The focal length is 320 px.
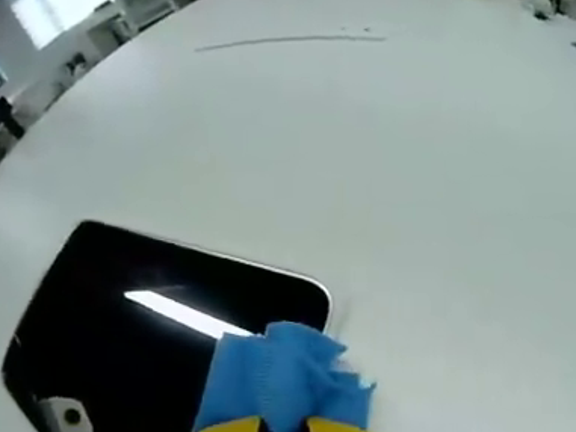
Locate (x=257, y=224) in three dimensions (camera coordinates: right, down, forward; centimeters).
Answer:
(-1.9, 0.5, 19.8)

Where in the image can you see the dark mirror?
(129, 346)

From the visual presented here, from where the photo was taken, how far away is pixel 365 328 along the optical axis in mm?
144

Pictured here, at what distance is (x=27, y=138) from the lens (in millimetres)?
523

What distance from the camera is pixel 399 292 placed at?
152 mm

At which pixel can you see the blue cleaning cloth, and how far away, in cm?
(280,376), 10.1 cm

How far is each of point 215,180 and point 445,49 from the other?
32.2 centimetres

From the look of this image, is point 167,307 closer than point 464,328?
No

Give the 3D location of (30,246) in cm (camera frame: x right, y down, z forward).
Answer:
(-26.9, 1.9, 25.5)

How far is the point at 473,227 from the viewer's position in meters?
0.166

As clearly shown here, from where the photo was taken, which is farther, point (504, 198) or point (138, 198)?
point (138, 198)

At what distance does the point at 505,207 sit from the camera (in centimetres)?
17.0

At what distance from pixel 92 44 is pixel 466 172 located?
199.14 inches

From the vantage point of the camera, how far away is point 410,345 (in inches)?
5.28

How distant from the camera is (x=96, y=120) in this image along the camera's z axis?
0.403 metres

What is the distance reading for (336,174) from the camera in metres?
0.212

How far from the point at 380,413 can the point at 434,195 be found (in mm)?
131

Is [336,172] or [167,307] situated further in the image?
[336,172]

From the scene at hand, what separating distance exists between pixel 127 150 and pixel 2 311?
21.5 cm
